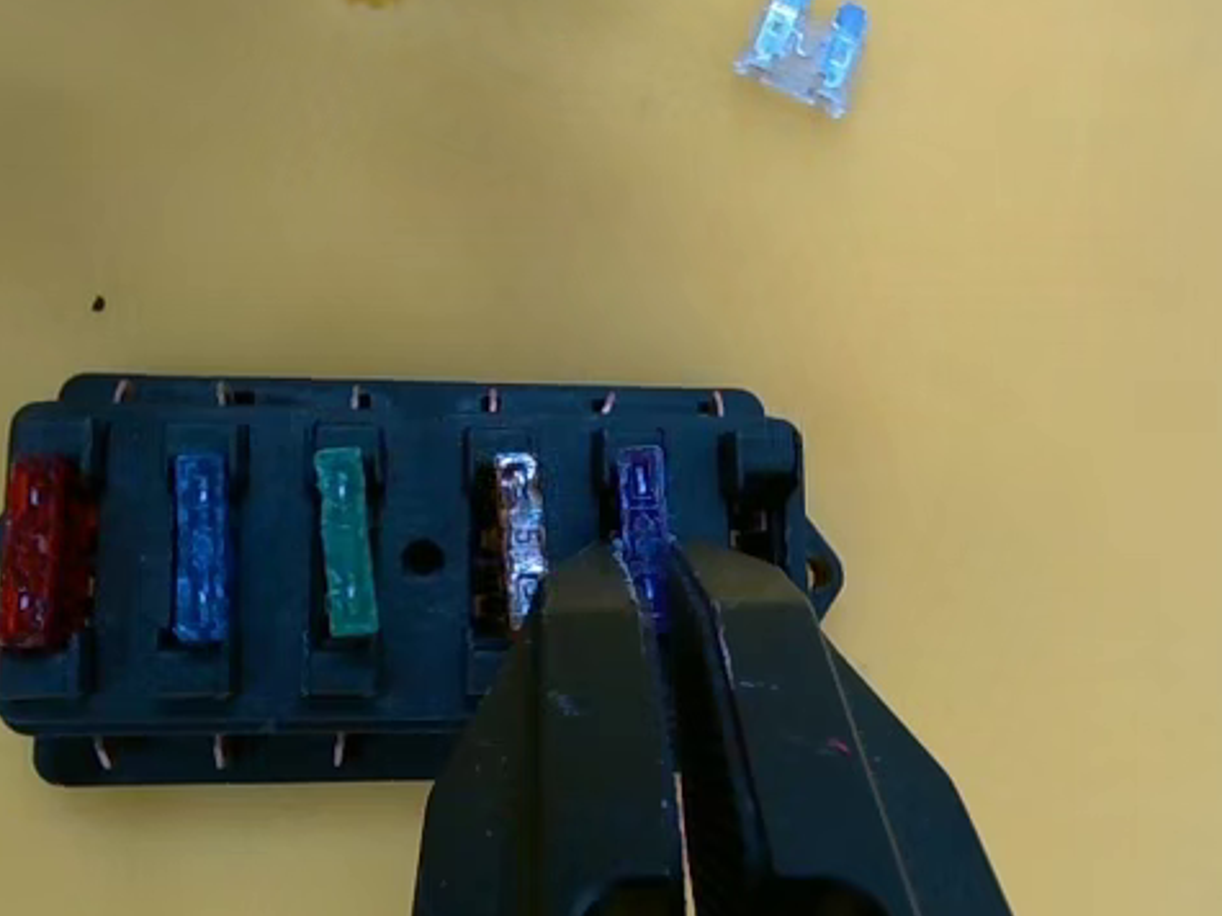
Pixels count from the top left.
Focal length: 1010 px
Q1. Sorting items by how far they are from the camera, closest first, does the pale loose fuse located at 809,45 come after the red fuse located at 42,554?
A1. yes

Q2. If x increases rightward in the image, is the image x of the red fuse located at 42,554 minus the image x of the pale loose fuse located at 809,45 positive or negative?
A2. negative

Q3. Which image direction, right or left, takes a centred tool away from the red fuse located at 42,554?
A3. right

